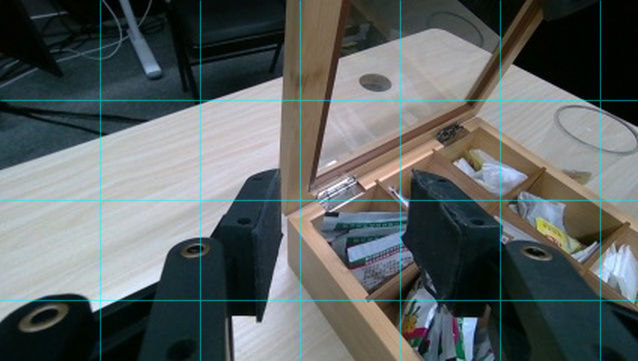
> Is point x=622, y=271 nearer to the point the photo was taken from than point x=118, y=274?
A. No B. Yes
B. Yes
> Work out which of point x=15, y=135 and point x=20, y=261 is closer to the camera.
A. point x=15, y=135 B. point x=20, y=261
B. point x=20, y=261
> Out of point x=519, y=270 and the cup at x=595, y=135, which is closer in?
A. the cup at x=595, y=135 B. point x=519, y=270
B. point x=519, y=270
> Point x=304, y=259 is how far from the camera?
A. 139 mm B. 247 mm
B. 247 mm
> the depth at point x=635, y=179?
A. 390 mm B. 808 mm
A. 390 mm
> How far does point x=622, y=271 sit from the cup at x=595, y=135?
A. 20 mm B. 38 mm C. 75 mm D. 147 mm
D. 147 mm
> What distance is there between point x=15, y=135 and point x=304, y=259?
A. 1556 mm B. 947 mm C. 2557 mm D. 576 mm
A. 1556 mm
